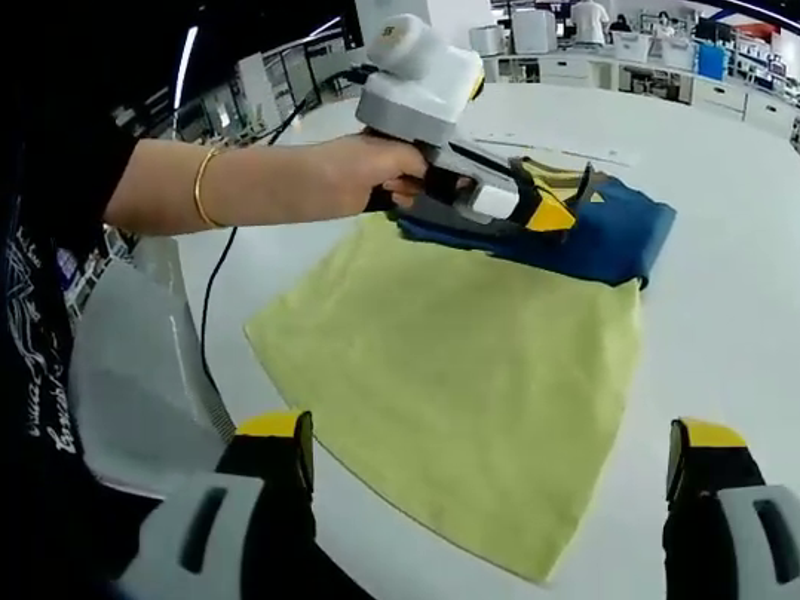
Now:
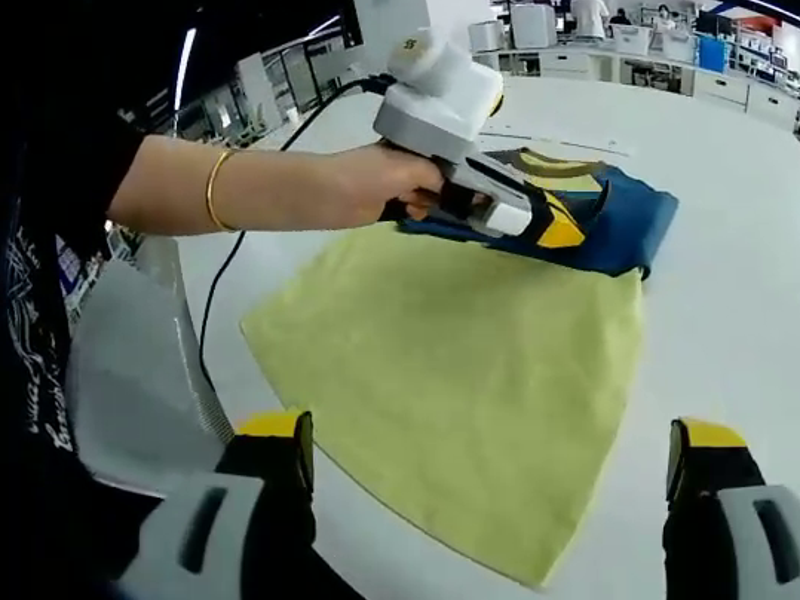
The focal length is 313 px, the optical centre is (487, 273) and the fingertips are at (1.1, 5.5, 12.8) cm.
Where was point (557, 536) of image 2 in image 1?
[560, 533]
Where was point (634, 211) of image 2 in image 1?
[634, 222]
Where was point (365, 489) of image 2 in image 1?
[371, 488]
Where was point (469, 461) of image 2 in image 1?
[473, 461]
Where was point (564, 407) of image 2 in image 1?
[565, 411]
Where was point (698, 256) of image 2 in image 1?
[695, 266]
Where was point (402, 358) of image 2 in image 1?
[406, 362]
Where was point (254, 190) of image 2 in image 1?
[250, 187]
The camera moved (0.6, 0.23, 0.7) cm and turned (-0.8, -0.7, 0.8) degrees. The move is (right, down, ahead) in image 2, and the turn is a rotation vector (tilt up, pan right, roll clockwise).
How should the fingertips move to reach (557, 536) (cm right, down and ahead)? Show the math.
In image 1: (560, 533)
Lens distortion: too large to triangulate
Depth ≈ 12.1 cm
Right of the camera ≈ 3.7 cm
Down from the camera ≈ 14.1 cm
Offset = (right, down, depth) - fingertips = (3.7, 14.1, 12.1) - (1.1, 5.5, 12.8) = (2.6, 8.6, -0.7) cm
Is that point where the fingertips would close? no
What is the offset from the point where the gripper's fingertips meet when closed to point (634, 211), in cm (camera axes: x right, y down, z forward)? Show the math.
In image 1: (634, 222)
Lens distortion: small
Corrected for the turn = (634, 222) rotated by (0.8, 0.7, -0.8) degrees = (638, 215)
Shift in x = 638 - 634 = 4 px, too small to triangulate
Depth ≈ 29.2 cm
Right of the camera ≈ 15.1 cm
Down from the camera ≈ -6.4 cm
Offset = (right, down, depth) - fingertips = (15.1, -6.4, 29.2) - (1.1, 5.5, 12.8) = (14.0, -11.9, 16.4) cm
Is that point where the fingertips would close? no
